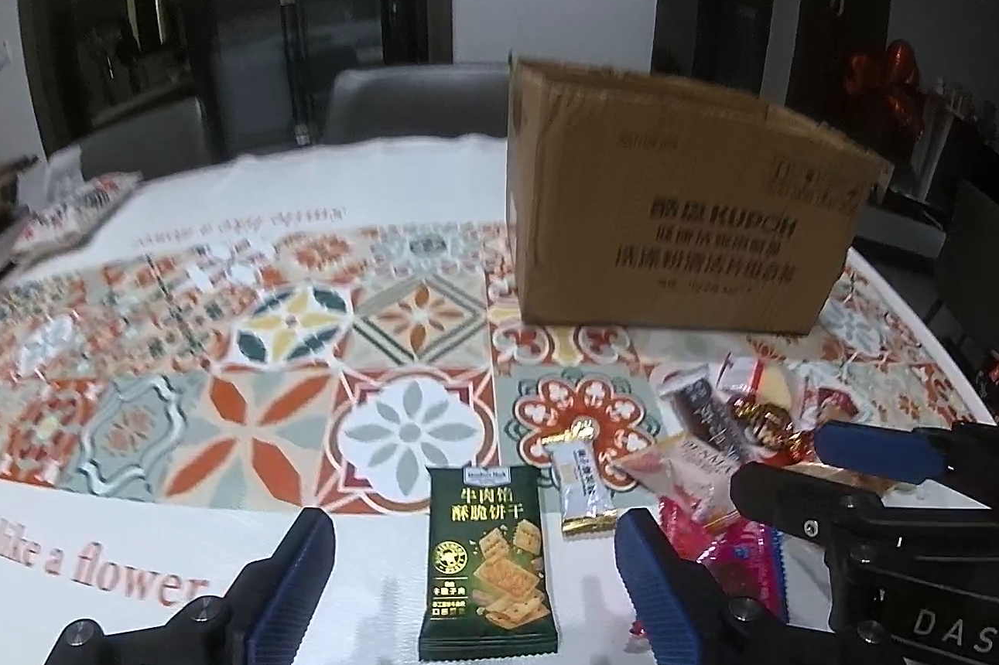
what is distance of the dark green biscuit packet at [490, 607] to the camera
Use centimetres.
Estimated at 16.9 cm.
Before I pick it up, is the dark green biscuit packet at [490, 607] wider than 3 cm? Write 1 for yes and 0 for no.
1
